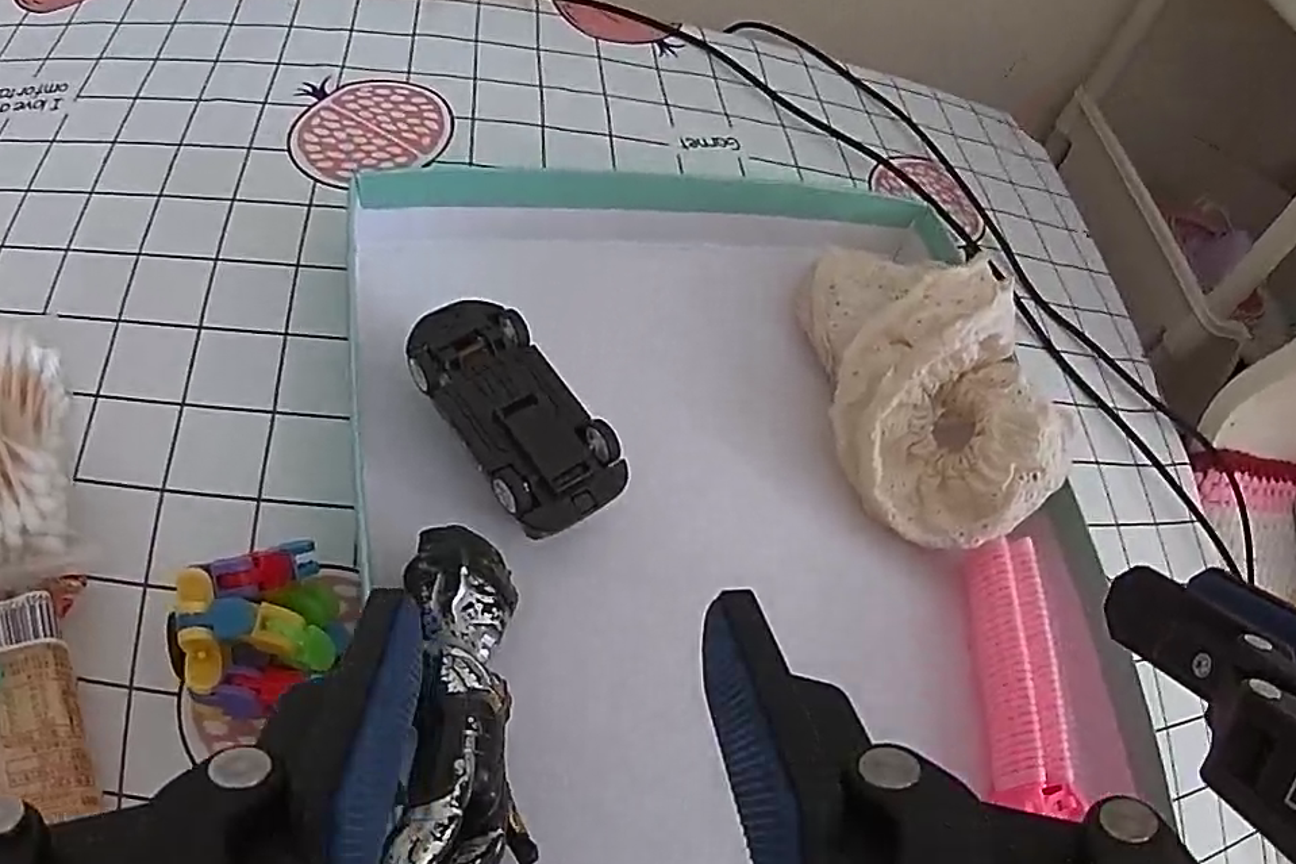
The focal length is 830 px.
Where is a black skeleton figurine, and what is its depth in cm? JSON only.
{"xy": [458, 817], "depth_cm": 15.2}
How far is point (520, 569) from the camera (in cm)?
22.5
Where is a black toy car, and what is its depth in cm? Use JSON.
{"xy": [547, 456], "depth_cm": 21.5}
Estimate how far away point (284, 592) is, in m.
0.191
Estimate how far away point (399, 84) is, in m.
0.332
